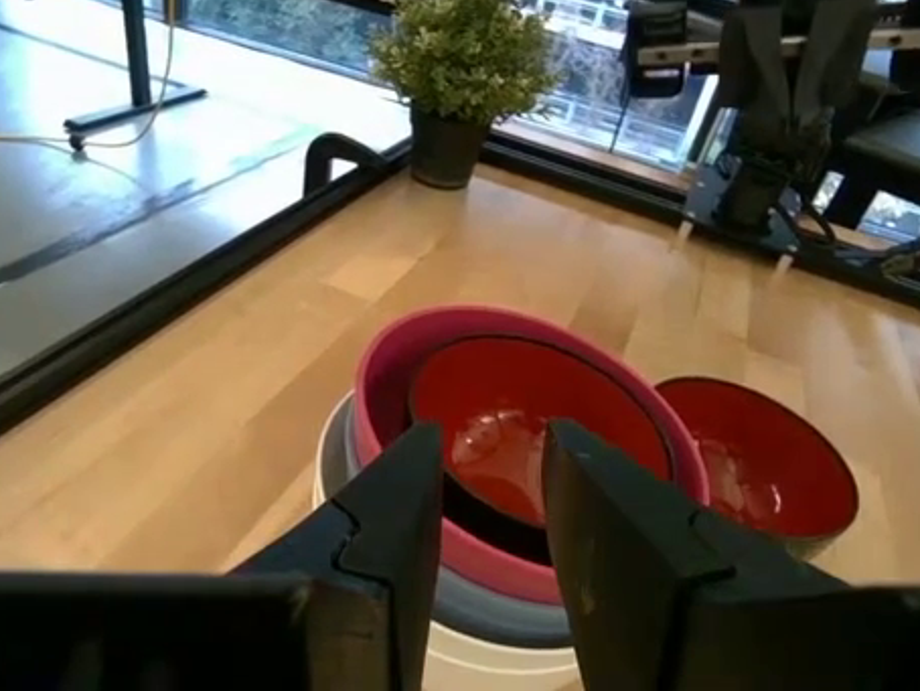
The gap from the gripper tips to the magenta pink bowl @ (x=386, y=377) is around 0.167 metres.
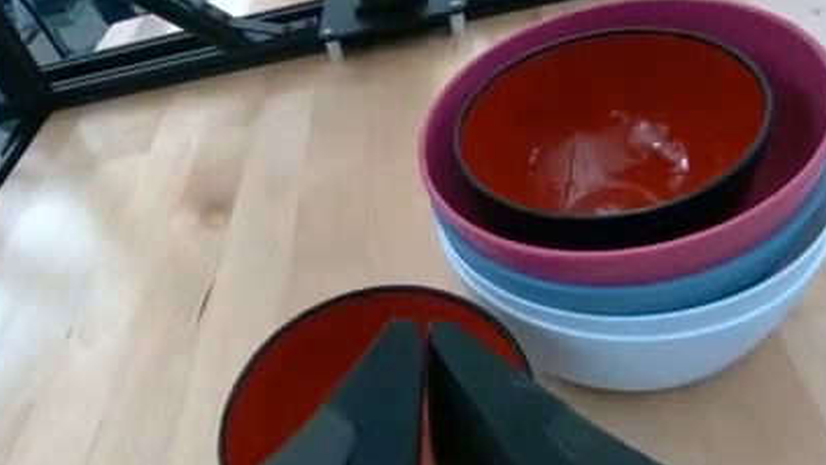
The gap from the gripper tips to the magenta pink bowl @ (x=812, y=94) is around 0.204 metres.
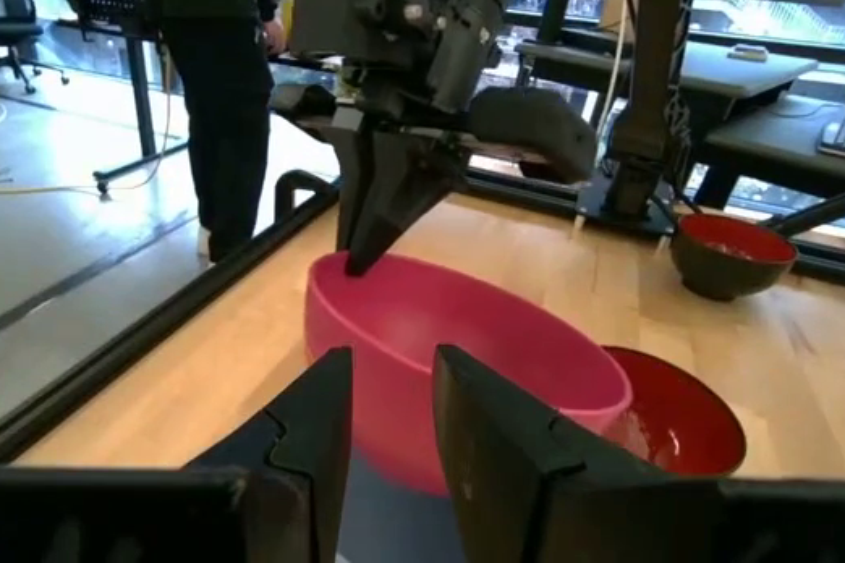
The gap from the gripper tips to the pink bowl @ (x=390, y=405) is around 0.084 metres.
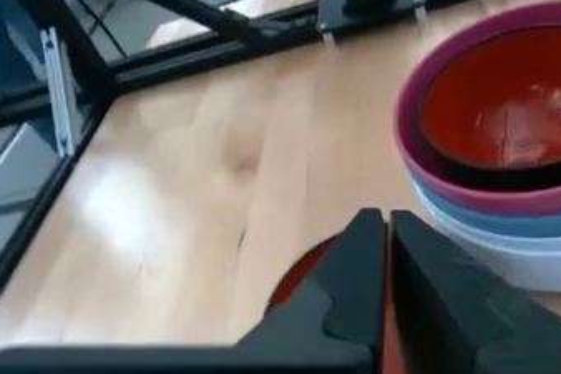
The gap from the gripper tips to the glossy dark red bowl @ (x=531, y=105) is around 0.247 metres.
